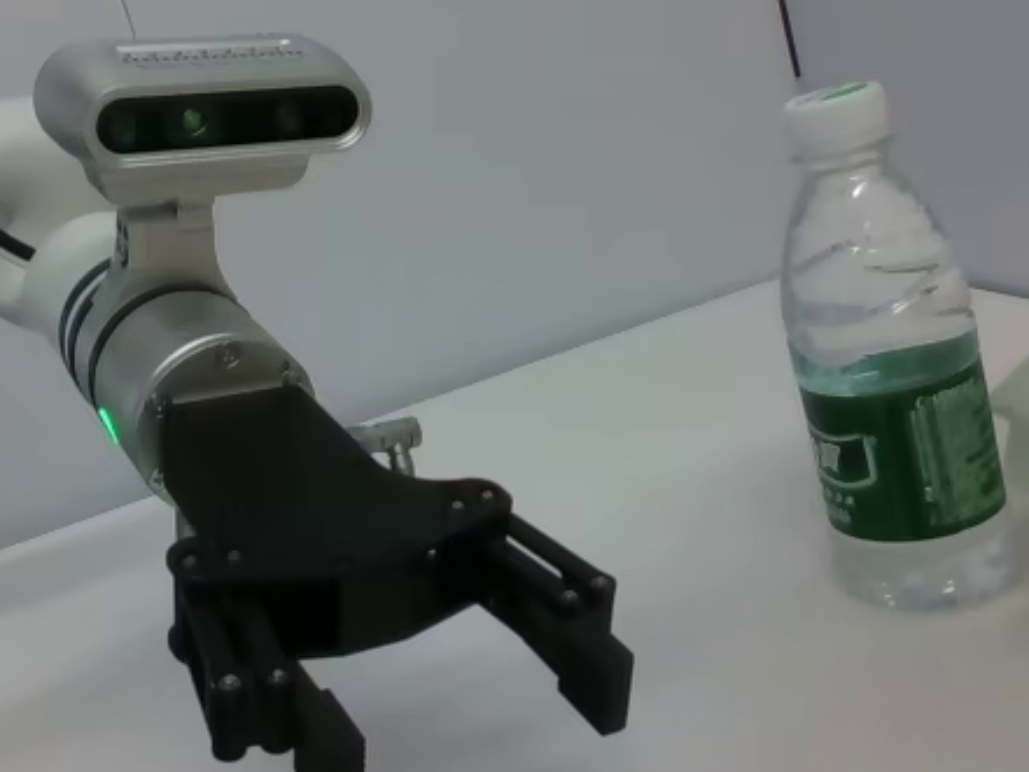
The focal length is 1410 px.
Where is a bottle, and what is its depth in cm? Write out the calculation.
Location: (880, 323)
Endpoints: (837, 89), (931, 608)
Size in the image = √((931 - 837)² + (608 - 89)²) = 527 px
Real size ≈ 17.7 cm
Depth = focal length · real size / size in the image = 1410 · 17.7 / 527 = 47.4 cm
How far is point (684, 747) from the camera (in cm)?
44.5
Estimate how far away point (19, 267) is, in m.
0.517
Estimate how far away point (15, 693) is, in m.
0.627
